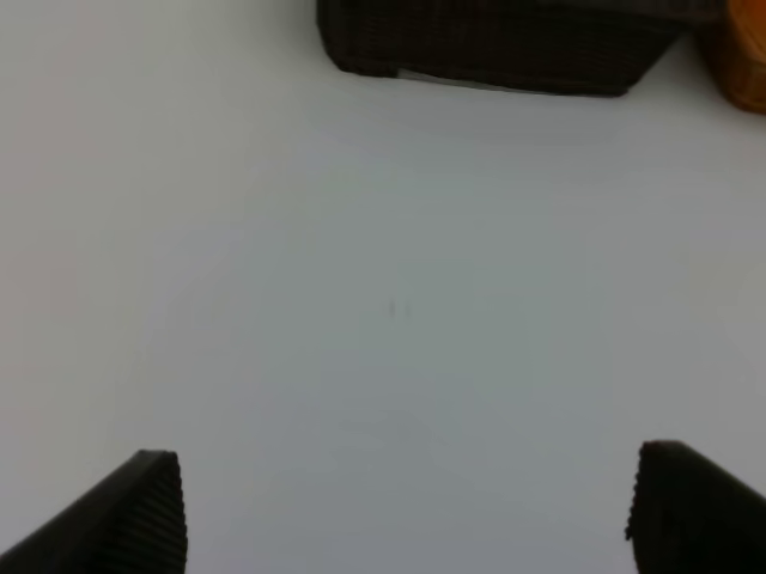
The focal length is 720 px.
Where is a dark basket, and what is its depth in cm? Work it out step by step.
Position in the image: (503, 49)
Edge pixels: (324, 48), (668, 48)
Size in pixels = 668 − 324 = 344 px
True size ≈ 23.7 cm
Distance = focal length × true size / size in pixels = 720 × 23.7 / 344 = 49.6 cm
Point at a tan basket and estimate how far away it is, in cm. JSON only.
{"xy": [741, 61], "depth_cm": 55.4}
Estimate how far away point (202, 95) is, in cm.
49.4
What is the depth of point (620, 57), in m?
0.505
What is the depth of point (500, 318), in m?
0.442
